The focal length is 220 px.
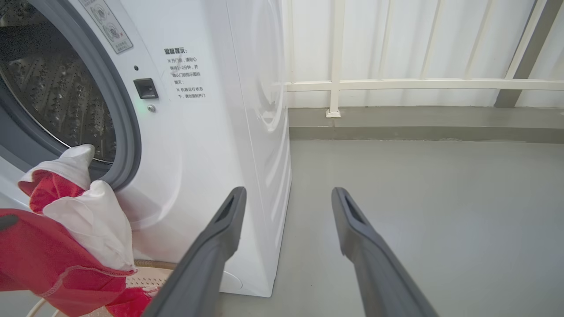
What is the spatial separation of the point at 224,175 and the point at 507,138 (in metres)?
1.387

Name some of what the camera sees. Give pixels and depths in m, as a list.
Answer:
- white railing (418, 83): 1.062 m

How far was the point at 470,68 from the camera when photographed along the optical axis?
970 millimetres

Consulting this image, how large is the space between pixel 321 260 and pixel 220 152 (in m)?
0.456

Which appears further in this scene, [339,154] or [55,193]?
[339,154]

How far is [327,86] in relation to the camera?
1.142 meters

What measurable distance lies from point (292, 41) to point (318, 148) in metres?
0.565

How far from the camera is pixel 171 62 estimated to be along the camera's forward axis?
0.211 metres

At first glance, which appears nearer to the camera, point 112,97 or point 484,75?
point 112,97

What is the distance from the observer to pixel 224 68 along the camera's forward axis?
0.221 meters

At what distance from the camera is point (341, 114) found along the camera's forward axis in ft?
4.029

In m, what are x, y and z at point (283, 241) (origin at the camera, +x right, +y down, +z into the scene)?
(0.007, 0.195, 0.644)

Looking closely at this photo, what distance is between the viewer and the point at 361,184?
33.10 inches

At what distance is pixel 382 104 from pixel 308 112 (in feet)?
1.437

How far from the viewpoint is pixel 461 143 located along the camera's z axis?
1024mm

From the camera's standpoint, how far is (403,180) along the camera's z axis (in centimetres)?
83.7

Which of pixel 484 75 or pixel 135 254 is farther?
pixel 484 75

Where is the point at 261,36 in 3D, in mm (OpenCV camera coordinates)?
(-32, -237, 364)
